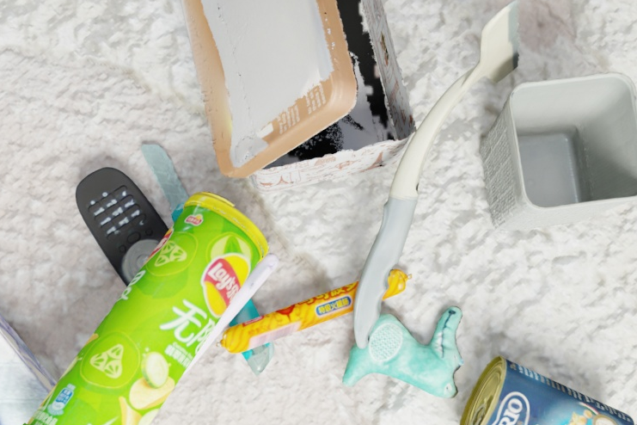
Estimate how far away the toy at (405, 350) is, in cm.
62.0
